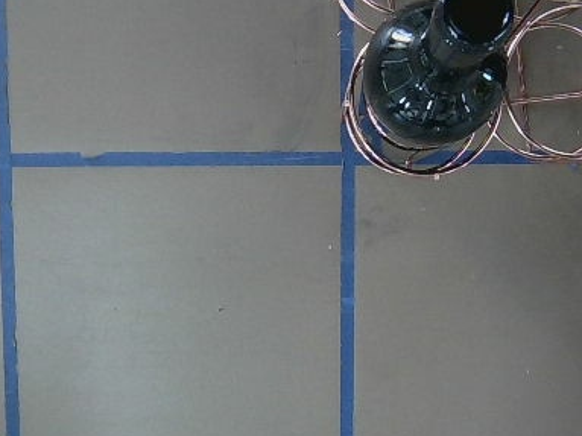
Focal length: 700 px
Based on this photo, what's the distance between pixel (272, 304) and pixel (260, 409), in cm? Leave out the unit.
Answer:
7.9
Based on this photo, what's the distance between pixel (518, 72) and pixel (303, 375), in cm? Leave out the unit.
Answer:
27.0
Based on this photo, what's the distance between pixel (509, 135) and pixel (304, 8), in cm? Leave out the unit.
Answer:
17.2
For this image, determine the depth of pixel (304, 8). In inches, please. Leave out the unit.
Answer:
19.6
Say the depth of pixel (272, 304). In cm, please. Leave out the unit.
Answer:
51.5
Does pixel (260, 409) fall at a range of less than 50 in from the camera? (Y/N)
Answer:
Y
